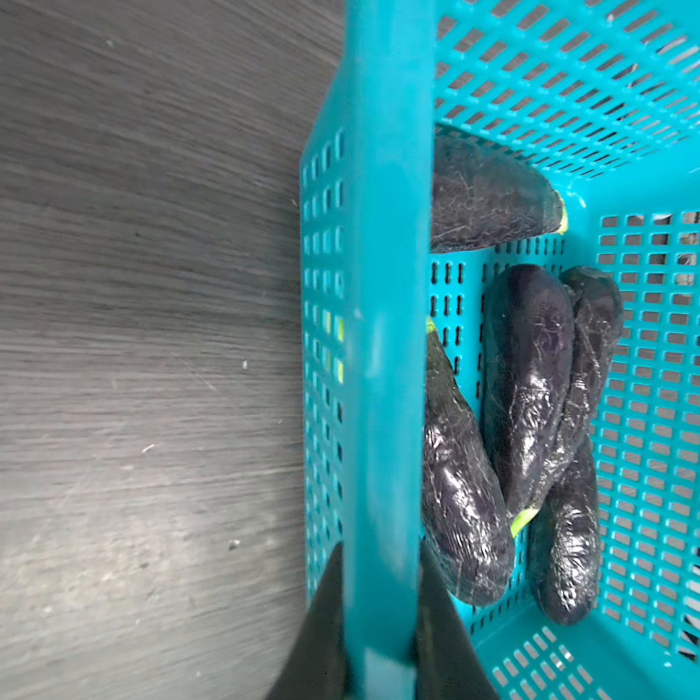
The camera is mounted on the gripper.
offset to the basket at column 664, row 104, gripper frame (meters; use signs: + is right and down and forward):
0.113, -0.095, 0.115
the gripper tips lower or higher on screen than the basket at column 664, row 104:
lower
